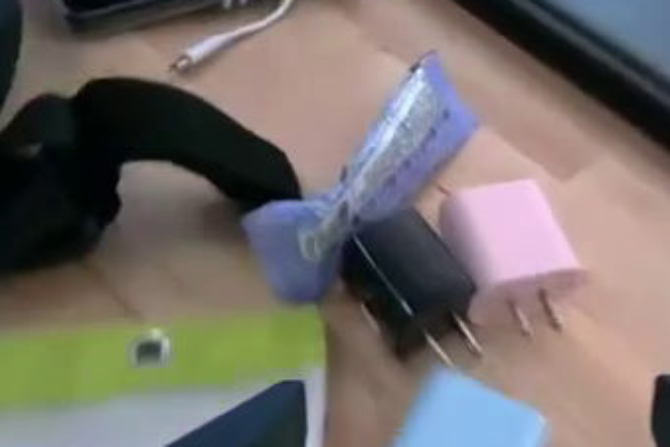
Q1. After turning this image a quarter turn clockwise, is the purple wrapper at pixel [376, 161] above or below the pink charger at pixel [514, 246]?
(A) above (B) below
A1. A

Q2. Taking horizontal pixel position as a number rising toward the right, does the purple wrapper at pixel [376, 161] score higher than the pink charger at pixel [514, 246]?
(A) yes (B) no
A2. B

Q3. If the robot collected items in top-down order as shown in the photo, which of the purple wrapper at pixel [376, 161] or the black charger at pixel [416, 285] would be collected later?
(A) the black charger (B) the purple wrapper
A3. A

